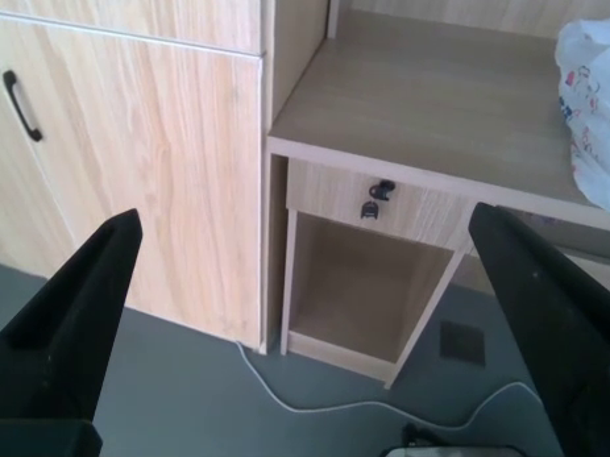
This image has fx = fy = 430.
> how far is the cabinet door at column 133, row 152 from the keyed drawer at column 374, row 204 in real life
About 36.8 cm
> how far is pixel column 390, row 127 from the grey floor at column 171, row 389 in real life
About 76.3 cm
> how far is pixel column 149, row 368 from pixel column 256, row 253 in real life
About 48.5 cm
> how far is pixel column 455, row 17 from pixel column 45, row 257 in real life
About 98.6 cm
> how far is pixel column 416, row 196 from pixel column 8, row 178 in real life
About 73.4 cm
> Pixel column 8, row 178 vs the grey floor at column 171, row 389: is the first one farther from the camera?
No
